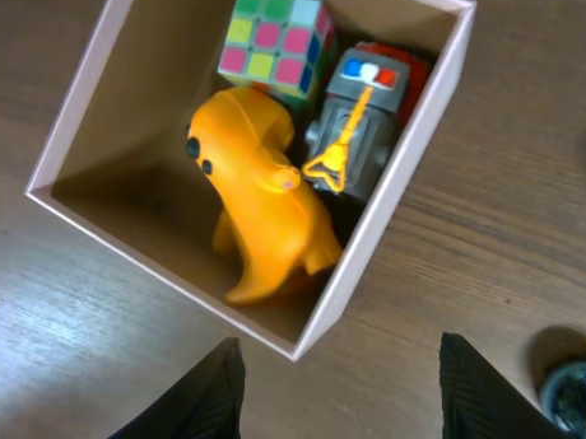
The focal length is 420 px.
**Question:** Should the gripper translate right or left in the image frame to decrease separation from the orange toy animal? Return JSON.
**Answer:** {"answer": "left"}

**Question:** Is the pastel puzzle cube at (278, 55) to the left or right of the gripper in the image? Return JSON.
**Answer:** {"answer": "left"}

**Question:** Which vertical direction in the frame gets the pastel puzzle cube at (278, 55) over to the orange toy animal? Return JSON.
**Answer:** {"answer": "down"}

